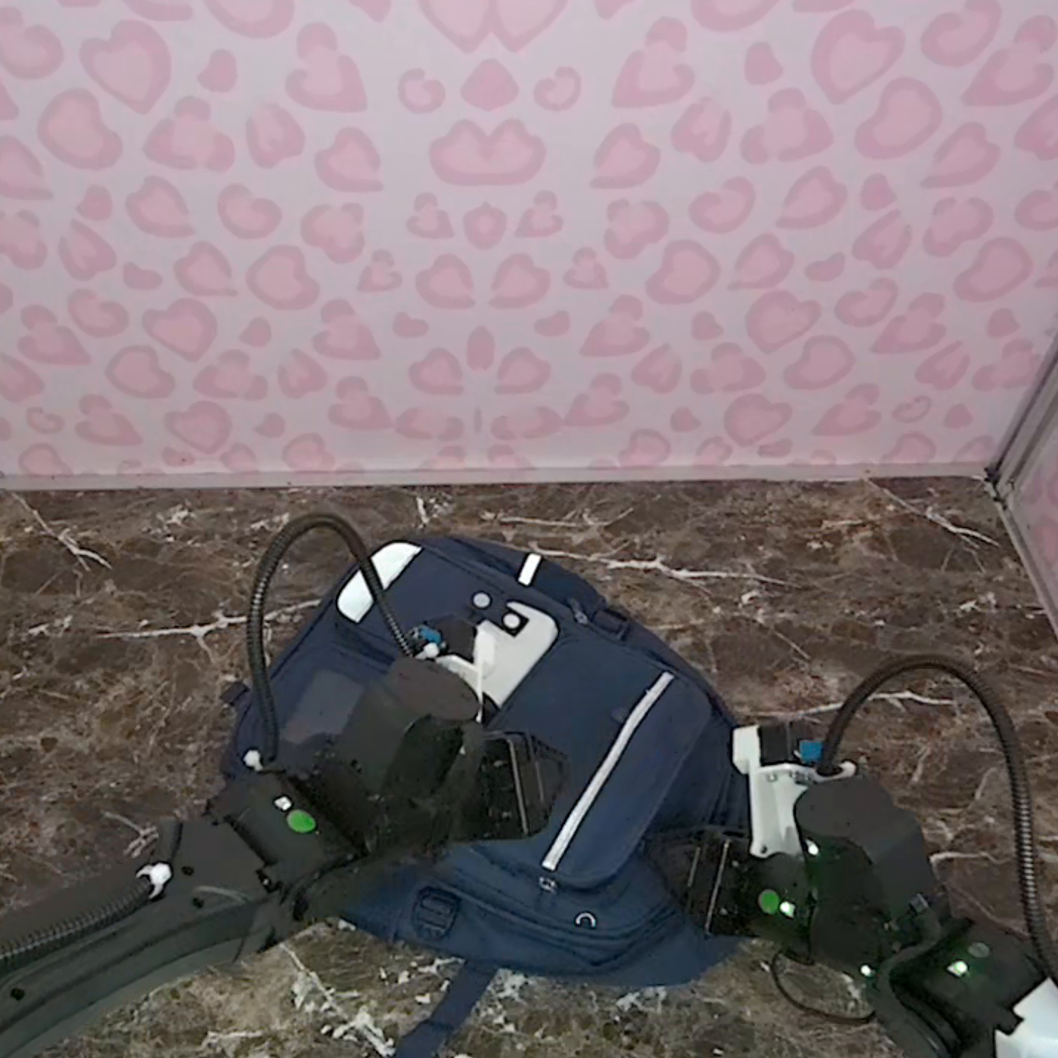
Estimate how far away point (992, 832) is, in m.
0.961
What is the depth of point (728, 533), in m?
1.182
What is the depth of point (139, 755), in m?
1.009
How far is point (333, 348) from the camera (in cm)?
114.2
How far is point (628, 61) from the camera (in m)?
0.926
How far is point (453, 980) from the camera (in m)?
0.880
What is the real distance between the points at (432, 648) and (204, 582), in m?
0.503
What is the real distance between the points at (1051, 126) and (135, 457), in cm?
95.4
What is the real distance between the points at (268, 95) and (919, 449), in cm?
80.8
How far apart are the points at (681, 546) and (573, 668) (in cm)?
26.3
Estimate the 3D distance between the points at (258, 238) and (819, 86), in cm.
51.2
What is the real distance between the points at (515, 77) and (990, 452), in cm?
71.0
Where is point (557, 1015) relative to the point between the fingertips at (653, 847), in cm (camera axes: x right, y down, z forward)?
-6.9, 13.9, 2.9
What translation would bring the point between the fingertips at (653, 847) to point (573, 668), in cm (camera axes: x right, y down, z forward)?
-4.0, -12.2, 15.0
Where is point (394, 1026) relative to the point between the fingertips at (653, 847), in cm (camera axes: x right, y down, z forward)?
-19.5, 14.4, 2.2
